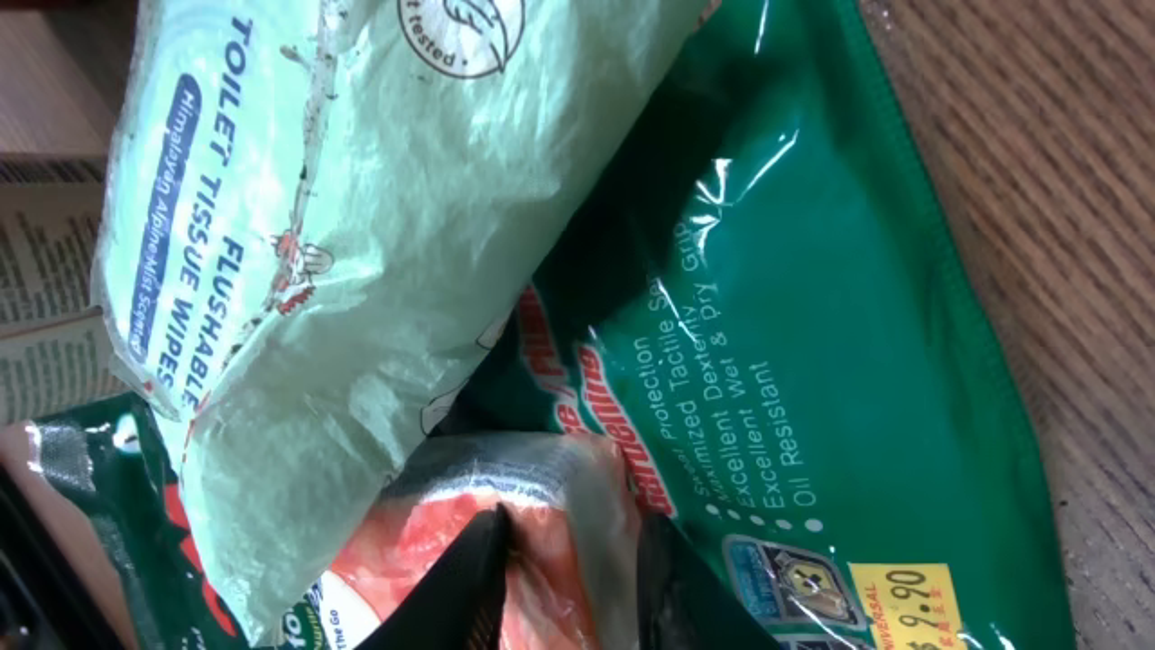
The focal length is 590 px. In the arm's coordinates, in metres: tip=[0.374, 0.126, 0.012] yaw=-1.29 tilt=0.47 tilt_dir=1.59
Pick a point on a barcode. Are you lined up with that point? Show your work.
Barcode: at (33, 170)
Going straight down, the gripper lands at: (571, 538)
Gap right in the picture ≈ -0.142 m
Gap up in the picture ≈ 0.053 m
Picture right, in the arm's axes = (cos(yaw), sin(yaw)) = (cos(-1.29), sin(-1.29)) = (0.277, -0.961)
Picture up, in the arm's axes = (-sin(yaw), cos(yaw)) = (0.961, 0.277)
Move = gap right * picture right + gap up * picture up = -0.142 * (0.277, -0.961) + 0.053 * (0.961, 0.277) = (0.012, 0.151) m
Goal = tip + move = (0.374, 0.126) + (0.012, 0.151) = (0.386, 0.277) m
Distance to move = sqrt(0.012^2 + 0.151^2) = 0.151 m
Lined up (within 0.02 m)? 0.151 >= 0.02, so no
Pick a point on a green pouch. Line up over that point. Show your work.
Green pouch: at (751, 333)
Going straight down, the gripper lands at: (571, 538)
Gap right in the picture ≈ 0.023 m
Gap up in the picture ≈ 0.037 m
Picture right, in the arm's axes = (cos(yaw), sin(yaw)) = (cos(-1.29), sin(-1.29)) = (0.277, -0.961)
Picture up, in the arm's axes = (-sin(yaw), cos(yaw)) = (0.961, 0.277)
Move = gap right * picture right + gap up * picture up = 0.023 * (0.277, -0.961) + 0.037 * (0.961, 0.277) = (0.042, -0.012) m
Goal = tip + move = (0.374, 0.126) + (0.042, -0.012) = (0.416, 0.114) m
Distance to move = sqrt(0.042^2 + (-0.012)^2) = 0.044 m
Lined up already (within 0.02 m)? 0.044 >= 0.02, so no
